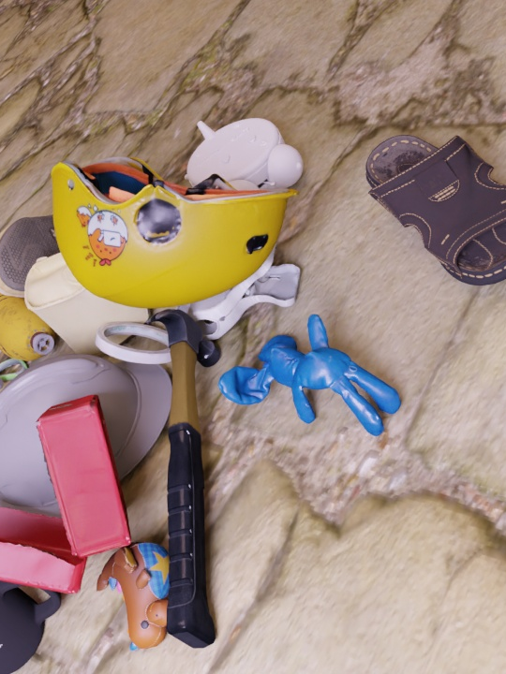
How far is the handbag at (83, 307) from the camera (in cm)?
99.6
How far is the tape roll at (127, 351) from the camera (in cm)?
94.2
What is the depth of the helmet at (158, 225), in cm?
85.4
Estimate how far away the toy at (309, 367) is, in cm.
79.3
